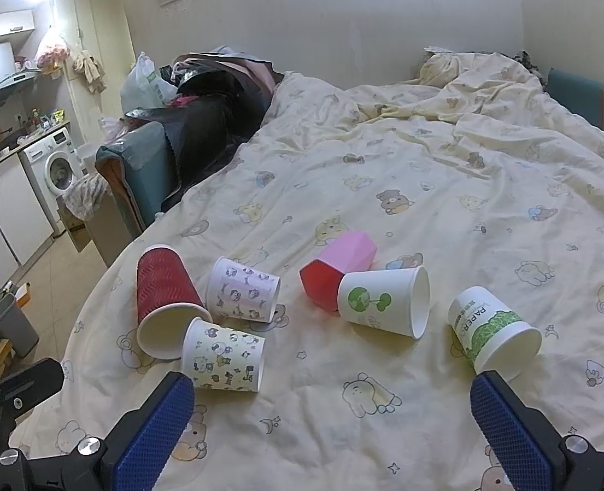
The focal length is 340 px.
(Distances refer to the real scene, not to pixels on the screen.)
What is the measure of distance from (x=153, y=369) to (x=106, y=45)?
357.5 centimetres

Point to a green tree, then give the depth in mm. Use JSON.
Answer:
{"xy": [383, 299], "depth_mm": 302}

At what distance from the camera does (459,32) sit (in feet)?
4.252

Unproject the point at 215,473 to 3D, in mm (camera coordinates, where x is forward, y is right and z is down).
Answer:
(230, -79, 189)

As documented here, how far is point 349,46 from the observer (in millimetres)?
1432

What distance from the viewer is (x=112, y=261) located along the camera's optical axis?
3.284ft

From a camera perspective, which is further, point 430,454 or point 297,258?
point 297,258

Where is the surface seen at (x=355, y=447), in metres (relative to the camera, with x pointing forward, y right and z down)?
(0.238, 0.042, 0.165)

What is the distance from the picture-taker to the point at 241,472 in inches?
9.07

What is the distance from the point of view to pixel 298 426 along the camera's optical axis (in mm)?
264

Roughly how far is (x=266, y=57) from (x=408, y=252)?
4.765ft

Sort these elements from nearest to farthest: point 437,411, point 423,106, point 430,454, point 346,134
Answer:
point 430,454
point 437,411
point 346,134
point 423,106

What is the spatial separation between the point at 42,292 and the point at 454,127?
7.382 ft

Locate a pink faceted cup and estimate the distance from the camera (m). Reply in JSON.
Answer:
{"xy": [340, 268], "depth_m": 0.356}

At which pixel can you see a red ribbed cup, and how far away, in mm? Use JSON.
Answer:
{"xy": [165, 298], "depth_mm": 326}

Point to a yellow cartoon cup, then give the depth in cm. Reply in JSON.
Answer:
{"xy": [225, 356], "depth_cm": 28.1}

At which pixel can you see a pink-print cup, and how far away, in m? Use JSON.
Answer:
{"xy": [244, 289], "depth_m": 0.352}

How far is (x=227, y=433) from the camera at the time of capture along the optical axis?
0.877 feet

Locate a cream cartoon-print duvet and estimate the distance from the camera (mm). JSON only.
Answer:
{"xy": [509, 199], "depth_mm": 477}

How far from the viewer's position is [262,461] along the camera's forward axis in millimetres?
238

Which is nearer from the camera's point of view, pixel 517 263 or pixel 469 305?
pixel 469 305

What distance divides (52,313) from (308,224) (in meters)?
1.642

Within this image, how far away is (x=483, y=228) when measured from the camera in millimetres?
413
